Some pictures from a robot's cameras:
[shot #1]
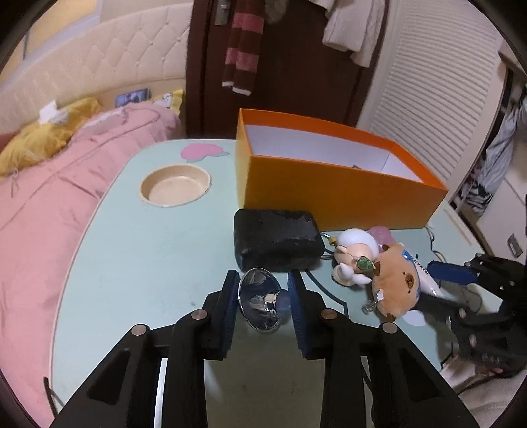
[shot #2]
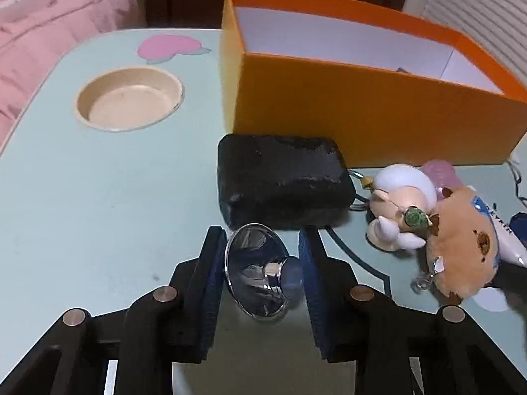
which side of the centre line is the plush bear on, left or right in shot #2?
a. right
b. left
a
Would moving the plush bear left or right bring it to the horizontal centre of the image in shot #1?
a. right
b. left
b
